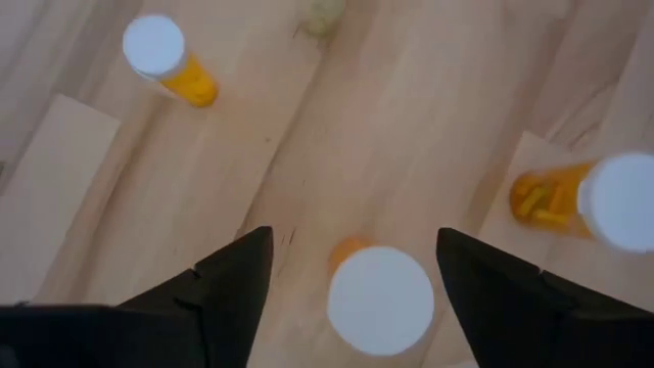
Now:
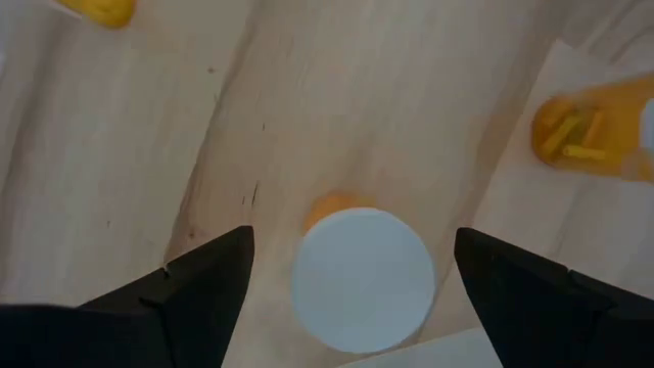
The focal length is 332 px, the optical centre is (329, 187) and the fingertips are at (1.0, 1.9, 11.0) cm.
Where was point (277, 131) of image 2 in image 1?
[314, 186]
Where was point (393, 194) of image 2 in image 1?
[400, 240]
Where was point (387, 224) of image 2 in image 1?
[399, 256]
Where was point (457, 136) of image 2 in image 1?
[451, 198]
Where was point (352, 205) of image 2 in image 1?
[370, 245]
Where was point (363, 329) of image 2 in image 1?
[380, 334]
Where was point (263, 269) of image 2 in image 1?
[294, 296]
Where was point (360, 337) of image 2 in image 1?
[377, 341]
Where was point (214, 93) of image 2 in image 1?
[268, 155]
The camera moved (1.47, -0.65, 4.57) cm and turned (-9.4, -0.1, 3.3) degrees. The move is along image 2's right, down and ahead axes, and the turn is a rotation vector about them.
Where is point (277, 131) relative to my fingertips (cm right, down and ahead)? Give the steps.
Match in image 1: (314, 186)
Lens distortion: small
Corrected for the turn = (314, 186) rotated by (9.4, 0.1, -3.3) degrees = (313, 132)
Shift in x = 313 − 277 = 36 px
Pixels from centre = 313 − 329 = -16 px
Depth = (focal length × move right − pixels from centre × move ahead) / shift = (332 × 1.47 − (-16) × 4.57) / 36 = (488.04 − (-73.12)) / 36 = 561.16 / 36 = 15.6 cm
Right of the camera = (x − centre x) × depth / focal length = (277 − 329) × 15.6 / 332 = -2.4 cm
Down from the camera = (y − centre y) × depth / focal length = (131 − 187) × 15.6 / 332 = -2.6 cm
Offset = (right, down, depth) − fingertips = (-2.4, -2.6, 15.6) − (1.0, 1.9, 11.0) = (-3.4, -4.5, 4.6) cm
Would closing now pinch that exact spot? no
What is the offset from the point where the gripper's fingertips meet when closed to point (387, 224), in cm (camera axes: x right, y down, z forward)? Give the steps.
Match in image 1: (399, 256)
Lens distortion: small
Corrected for the turn = (399, 256) rotated by (9.4, 0.1, -3.3) degrees = (400, 197)
Shift in y = 197 − 224 = -27 px
Pixels from centre = 197 − 187 = 10 px
Depth = (focal length × move down − pixels from centre × move ahead) / shift = (332 × (-0.65) − 10 × 4.57) / (-27) = (-215.8 − 45.7) / (-27) = -261.5 / (-27) = 9.7 cm
Right of the camera = (x − centre x) × depth / focal length = (387 − 329) × 9.7 / 332 = 1.7 cm
Down from the camera = (y − centre y) × depth / focal length = (224 − 187) × 9.7 / 332 = 1.1 cm
Offset = (right, down, depth) − fingertips = (1.7, 1.1, 9.7) − (1.0, 1.9, 11.0) = (0.7, -0.8, -1.3) cm
Would closing now pinch that exact spot? maybe
